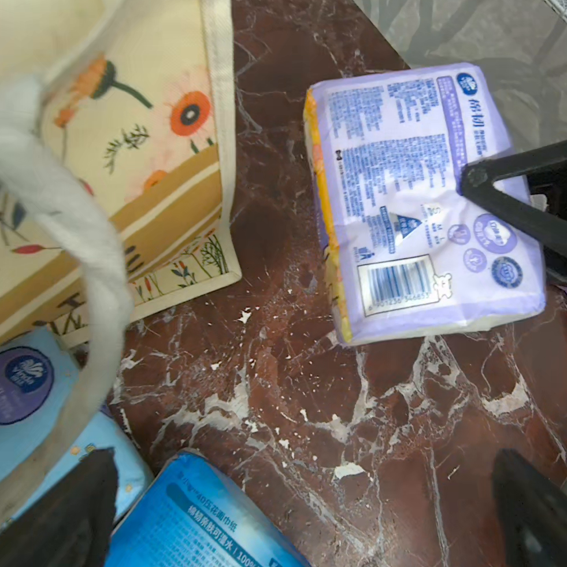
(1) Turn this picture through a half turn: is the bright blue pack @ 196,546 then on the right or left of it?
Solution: Right.
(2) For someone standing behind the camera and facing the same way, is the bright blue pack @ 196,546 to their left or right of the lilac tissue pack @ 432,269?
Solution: Left.
